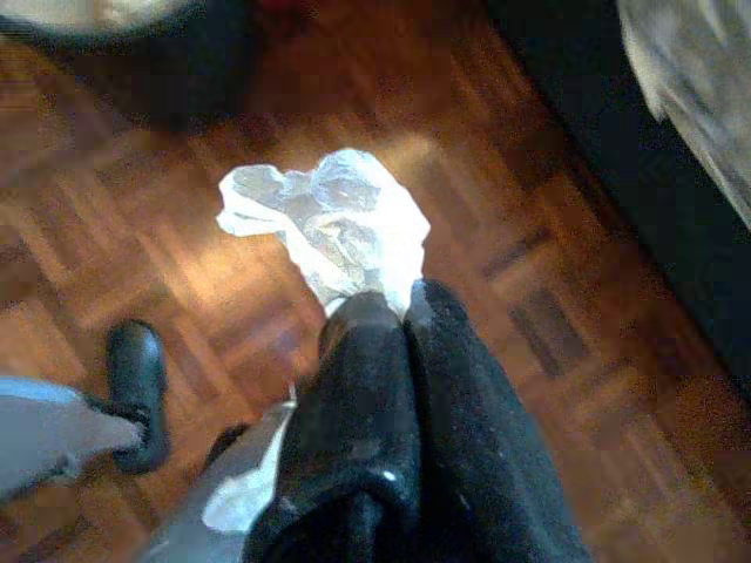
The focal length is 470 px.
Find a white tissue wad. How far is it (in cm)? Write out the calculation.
Location: (350, 225)
Opposite edges: (298, 265), (381, 163)
Span in the image = √((381 - 298)² + (265 - 163)²) = 132 px
True span ≈ 3.1 cm
Distance from the camera = focal length × true span / span in the image = 470 × 3.1 / 132 = 11.0 cm
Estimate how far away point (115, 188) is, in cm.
60.9
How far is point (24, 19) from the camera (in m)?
0.36
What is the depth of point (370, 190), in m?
0.11
